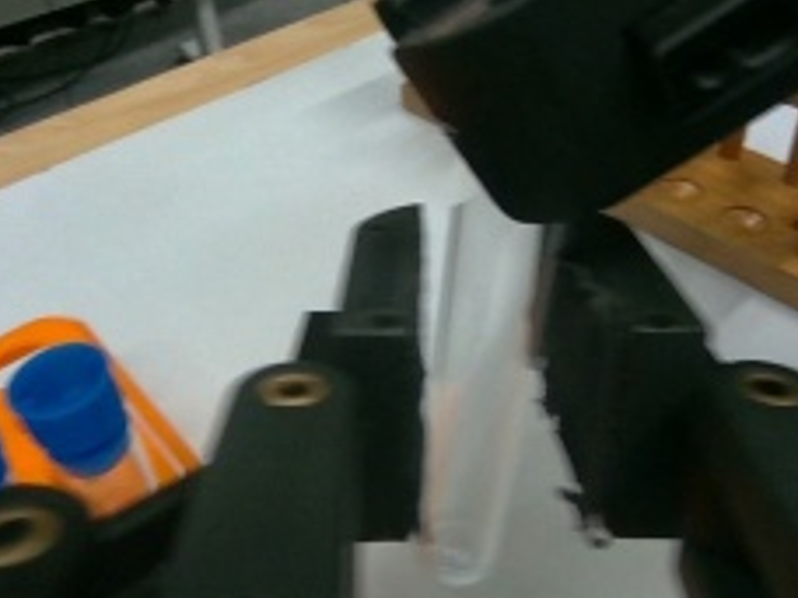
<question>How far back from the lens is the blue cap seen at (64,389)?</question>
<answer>approx. 12.4 cm</answer>
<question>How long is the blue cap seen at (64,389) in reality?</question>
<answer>approx. 2.2 cm</answer>
